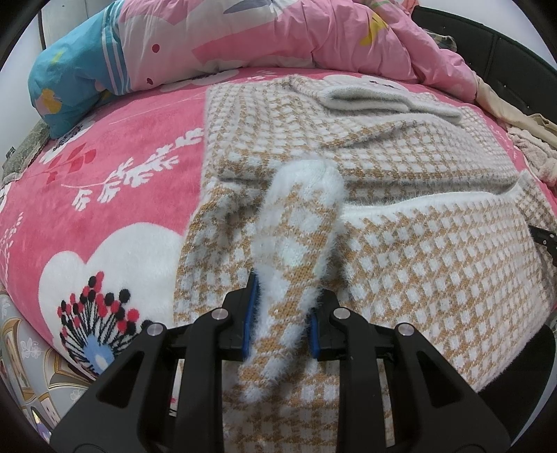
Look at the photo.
[INFO] distance from camera to point (325, 137): 6.0 inches.
[INFO] camera-to-point (168, 65) distance: 12.7 inches.
[INFO] estimated depth of point (418, 118): 5.9 inches.
[INFO] camera-to-point (335, 132) distance: 6.1 inches.
[INFO] distant one of point (205, 241), point (267, 236): Point (205, 241).
[INFO] point (189, 237) depth: 4.7 inches.
[INFO] point-to-point distance point (335, 132)–point (205, 241): 4.9 inches.
